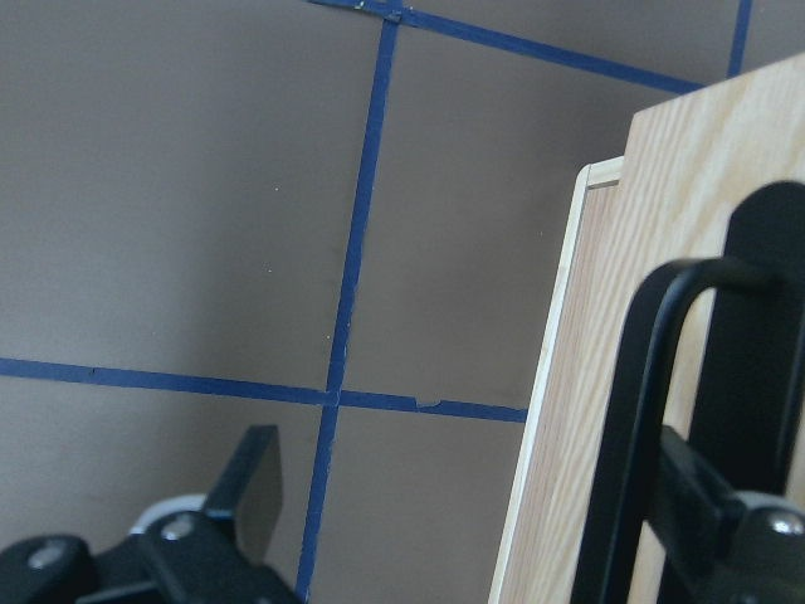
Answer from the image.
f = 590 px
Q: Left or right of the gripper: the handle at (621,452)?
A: right
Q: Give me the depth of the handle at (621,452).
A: 13.1cm
